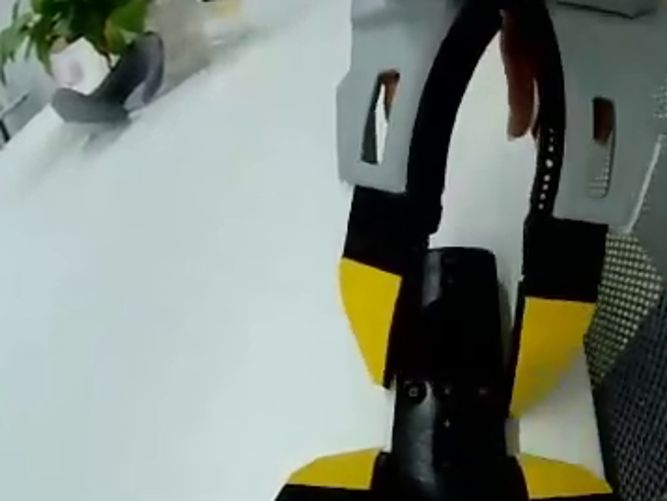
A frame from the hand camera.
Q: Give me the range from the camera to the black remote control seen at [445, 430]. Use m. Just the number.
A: 0.106
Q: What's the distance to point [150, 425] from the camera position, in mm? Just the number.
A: 156
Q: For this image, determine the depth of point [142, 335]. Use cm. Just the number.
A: 19.2
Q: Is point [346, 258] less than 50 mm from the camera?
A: no
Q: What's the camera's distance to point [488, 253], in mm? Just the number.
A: 154
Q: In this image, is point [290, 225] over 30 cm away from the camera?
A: no
